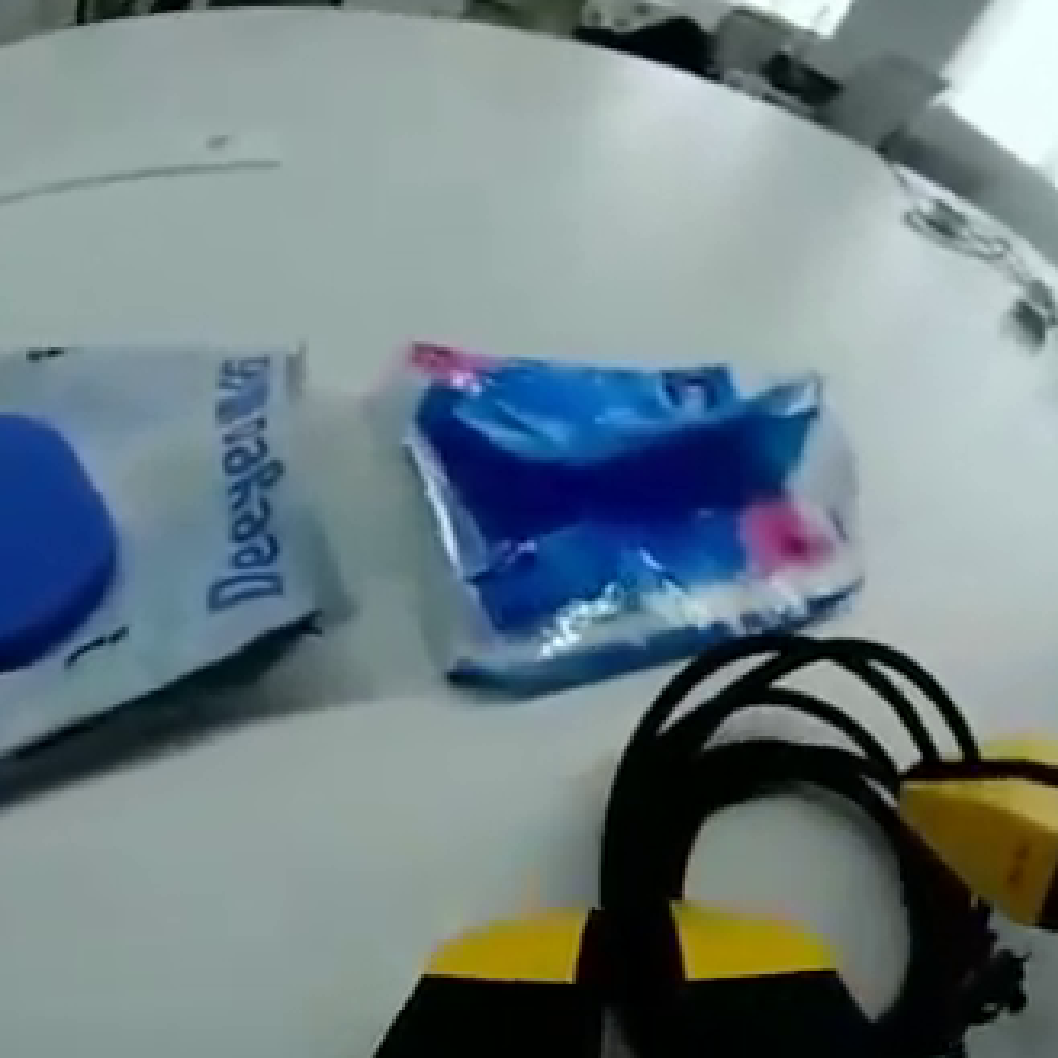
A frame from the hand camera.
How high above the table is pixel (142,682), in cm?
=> 1.6
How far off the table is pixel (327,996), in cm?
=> 0.0
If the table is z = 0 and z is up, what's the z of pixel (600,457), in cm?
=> 2.6
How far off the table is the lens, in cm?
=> 13.8
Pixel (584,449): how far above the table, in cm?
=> 2.7
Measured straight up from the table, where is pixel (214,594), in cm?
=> 1.6
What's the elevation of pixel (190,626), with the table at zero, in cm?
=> 1.6
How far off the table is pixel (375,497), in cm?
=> 0.0
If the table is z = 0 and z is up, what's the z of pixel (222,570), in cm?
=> 1.6
